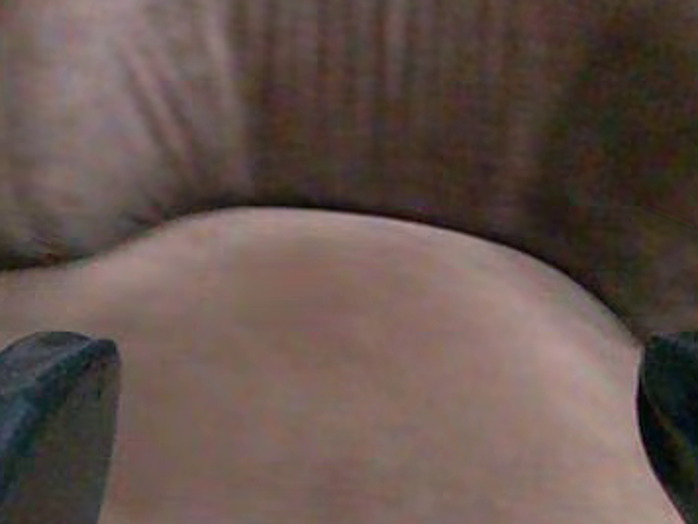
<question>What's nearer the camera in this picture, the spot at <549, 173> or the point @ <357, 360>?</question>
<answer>point @ <357, 360></answer>
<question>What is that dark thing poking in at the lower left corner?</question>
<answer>It looks like one of the gripper's own fingers.</answer>
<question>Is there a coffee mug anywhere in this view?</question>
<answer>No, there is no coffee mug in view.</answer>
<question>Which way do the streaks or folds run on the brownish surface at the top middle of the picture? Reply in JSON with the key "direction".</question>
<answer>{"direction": "vertical"}</answer>
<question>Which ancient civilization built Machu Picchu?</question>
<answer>Machu Picchu was built by the Inca.</answer>
